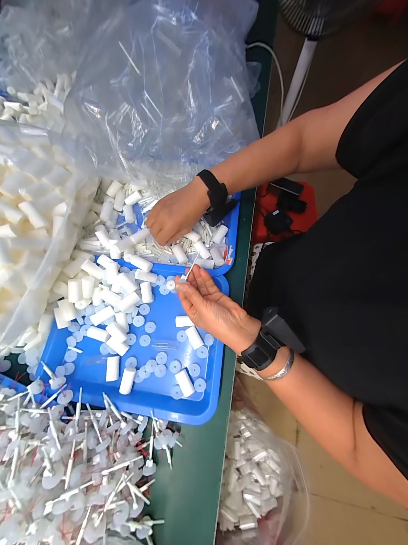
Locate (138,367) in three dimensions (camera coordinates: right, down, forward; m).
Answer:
(-0.124, 0.181, 0.345)

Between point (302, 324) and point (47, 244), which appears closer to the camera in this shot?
point (302, 324)

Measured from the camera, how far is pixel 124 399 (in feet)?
1.029

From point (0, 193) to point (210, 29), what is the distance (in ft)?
1.537

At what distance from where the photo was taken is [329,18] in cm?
45.2

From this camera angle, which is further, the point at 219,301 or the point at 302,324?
the point at 219,301

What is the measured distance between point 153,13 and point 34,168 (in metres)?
0.351

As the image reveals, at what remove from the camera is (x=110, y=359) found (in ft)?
1.116

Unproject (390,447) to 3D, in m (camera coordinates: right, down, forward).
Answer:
(0.185, 0.174, 0.179)

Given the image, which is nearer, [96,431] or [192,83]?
[96,431]

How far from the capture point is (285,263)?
357 mm

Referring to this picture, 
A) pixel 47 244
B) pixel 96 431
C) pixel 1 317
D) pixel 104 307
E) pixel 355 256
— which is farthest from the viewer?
pixel 104 307

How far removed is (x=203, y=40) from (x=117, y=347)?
58.9 cm

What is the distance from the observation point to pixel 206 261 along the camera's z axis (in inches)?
14.87

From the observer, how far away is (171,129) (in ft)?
1.225

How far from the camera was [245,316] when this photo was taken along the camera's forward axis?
0.278 meters

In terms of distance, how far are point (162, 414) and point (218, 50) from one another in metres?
0.681

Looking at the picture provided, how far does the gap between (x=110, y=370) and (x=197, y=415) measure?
17.6cm

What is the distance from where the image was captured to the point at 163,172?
1.447 ft

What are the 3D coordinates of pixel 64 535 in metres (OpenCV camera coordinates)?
(-0.164, 0.310, 0.214)

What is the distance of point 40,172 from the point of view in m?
0.301

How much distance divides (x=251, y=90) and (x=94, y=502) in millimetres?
933

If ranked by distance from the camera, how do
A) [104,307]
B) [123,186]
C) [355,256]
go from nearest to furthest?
[355,256] → [104,307] → [123,186]
